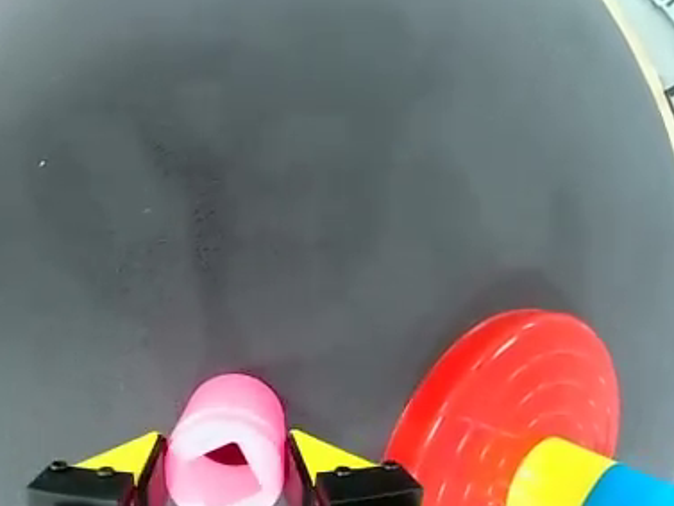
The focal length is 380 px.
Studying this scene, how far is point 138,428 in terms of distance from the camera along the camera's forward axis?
123 millimetres

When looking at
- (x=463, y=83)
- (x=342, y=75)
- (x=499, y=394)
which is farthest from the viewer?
(x=463, y=83)

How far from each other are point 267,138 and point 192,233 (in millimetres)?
53

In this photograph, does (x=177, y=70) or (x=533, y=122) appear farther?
(x=533, y=122)

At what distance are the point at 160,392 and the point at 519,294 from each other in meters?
0.174

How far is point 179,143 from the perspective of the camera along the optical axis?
14.8 centimetres

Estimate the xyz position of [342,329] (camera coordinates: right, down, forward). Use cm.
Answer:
(0.3, 3.1, 15.1)

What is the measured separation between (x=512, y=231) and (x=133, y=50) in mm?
210

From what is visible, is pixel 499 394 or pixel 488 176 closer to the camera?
pixel 499 394

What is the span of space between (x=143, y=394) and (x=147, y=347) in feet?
0.063

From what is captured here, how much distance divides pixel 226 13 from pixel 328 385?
19.0 centimetres

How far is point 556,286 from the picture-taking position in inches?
7.37

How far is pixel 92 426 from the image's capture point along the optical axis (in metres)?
0.118

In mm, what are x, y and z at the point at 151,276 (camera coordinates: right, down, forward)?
(-72, 8, 135)

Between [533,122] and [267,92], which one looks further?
[533,122]

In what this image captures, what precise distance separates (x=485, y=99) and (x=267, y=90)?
0.124 m

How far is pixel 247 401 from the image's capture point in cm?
10.1

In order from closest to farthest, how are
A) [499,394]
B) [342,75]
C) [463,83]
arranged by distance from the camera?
[499,394] < [342,75] < [463,83]

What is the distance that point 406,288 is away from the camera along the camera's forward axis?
162 mm

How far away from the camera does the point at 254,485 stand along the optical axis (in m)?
0.083

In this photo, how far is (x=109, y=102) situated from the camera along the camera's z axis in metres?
0.143

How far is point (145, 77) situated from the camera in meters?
0.150

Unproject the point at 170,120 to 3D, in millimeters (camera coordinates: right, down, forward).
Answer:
(-69, -61, 149)
